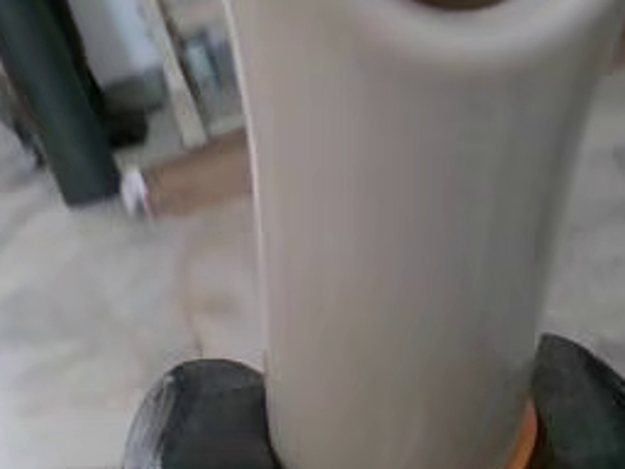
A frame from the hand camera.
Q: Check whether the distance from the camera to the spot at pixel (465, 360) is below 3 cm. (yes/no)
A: no
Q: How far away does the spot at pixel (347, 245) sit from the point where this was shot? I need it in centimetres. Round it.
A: Around 6 cm.
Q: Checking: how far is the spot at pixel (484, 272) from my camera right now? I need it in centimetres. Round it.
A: I'd estimate 6 cm.
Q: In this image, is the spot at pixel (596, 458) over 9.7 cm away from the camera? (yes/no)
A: no
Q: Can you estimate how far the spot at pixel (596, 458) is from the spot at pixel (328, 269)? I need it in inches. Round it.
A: About 1 in.
